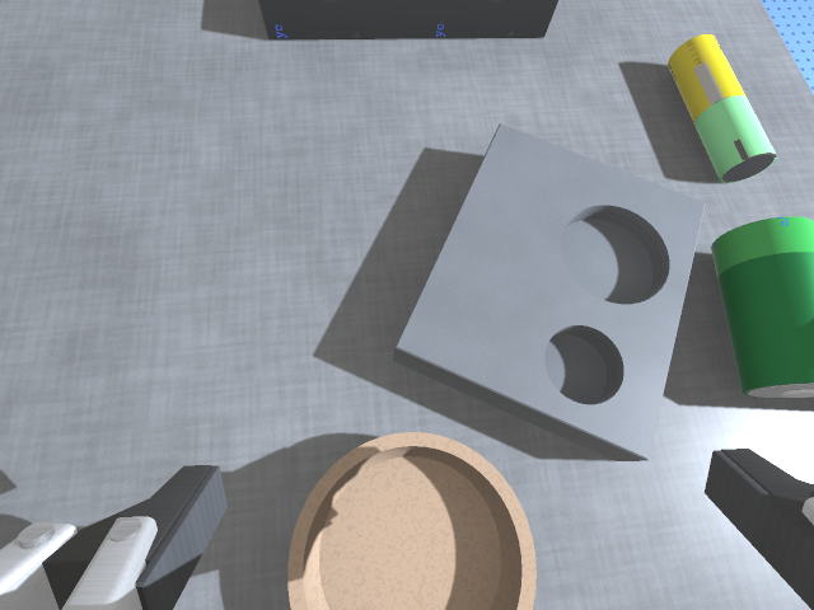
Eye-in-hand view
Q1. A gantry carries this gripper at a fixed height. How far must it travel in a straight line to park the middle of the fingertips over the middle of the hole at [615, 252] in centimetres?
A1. 10

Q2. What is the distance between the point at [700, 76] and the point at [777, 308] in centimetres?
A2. 12

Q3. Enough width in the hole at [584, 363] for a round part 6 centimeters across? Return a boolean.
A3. false

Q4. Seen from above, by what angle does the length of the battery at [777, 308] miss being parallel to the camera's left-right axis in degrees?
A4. 87

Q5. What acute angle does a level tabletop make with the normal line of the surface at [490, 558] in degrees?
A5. 90

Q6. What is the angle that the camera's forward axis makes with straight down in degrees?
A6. 20

